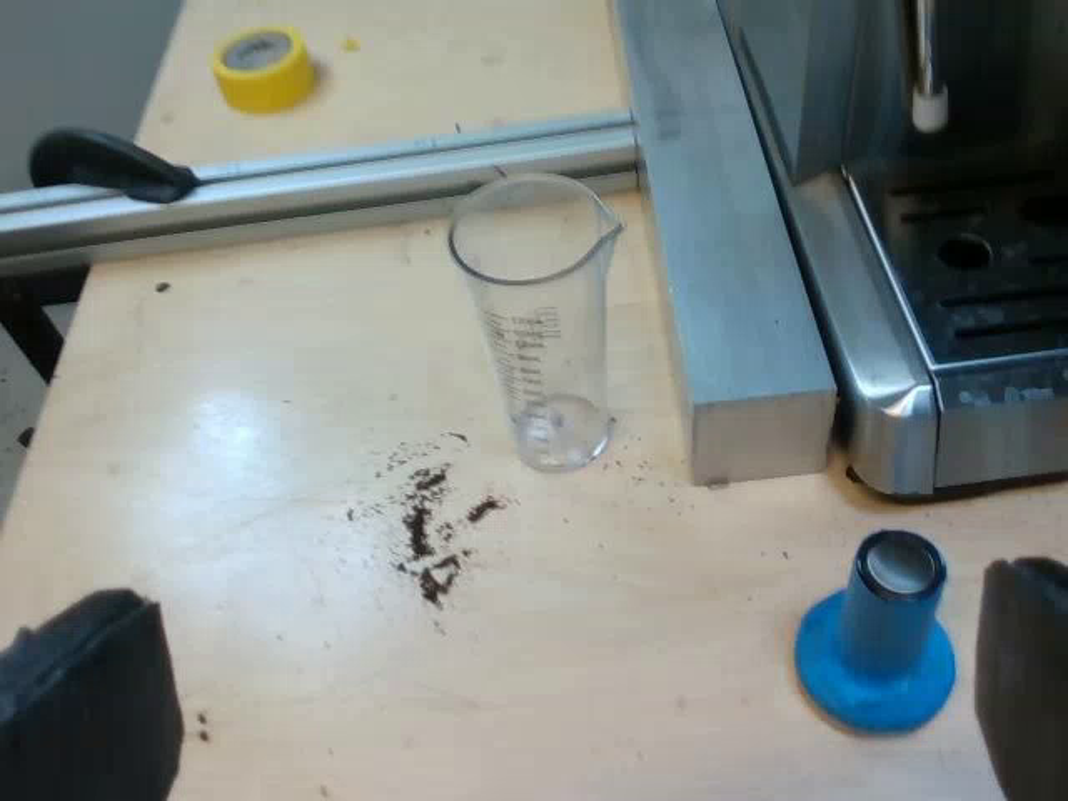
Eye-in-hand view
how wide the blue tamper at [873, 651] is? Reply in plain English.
Roughly 4.6cm.
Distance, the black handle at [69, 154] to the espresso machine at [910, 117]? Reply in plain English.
The distance is about 39.7cm.
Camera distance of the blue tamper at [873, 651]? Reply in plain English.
Close to 31.1cm.
